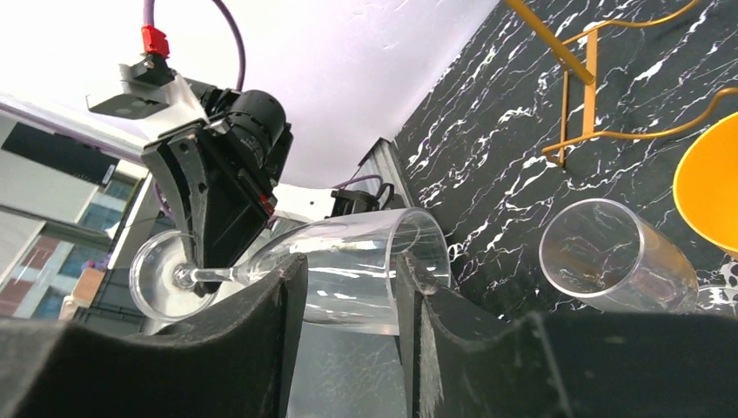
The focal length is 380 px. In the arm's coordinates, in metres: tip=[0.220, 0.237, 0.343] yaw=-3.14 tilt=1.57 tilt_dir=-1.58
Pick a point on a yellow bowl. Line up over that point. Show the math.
Yellow bowl: at (706, 178)
Going straight down, the gripper lands at: (682, 389)
Gap right in the picture ~ 0.102 m
Gap up in the picture ~ 0.068 m
Picture right, in the arm's axes = (cos(yaw), sin(yaw)) = (cos(-3.14), sin(-3.14)) = (-1.000, -0.002)
Picture up, in the arm's axes = (-sin(yaw), cos(yaw)) = (0.002, -1.000)
Move = gap right * picture right + gap up * picture up = 0.102 * (-1.000, -0.002) + 0.068 * (0.002, -1.000) = (-0.102, -0.068) m
Target = tip + move = (0.220, 0.237) + (-0.102, -0.068) = (0.118, 0.169) m
Distance to move = sqrt((-0.102)**2 + (-0.068)**2) = 0.123 m
Already lined up (within 0.02 m)? 0.123 >= 0.02, so no
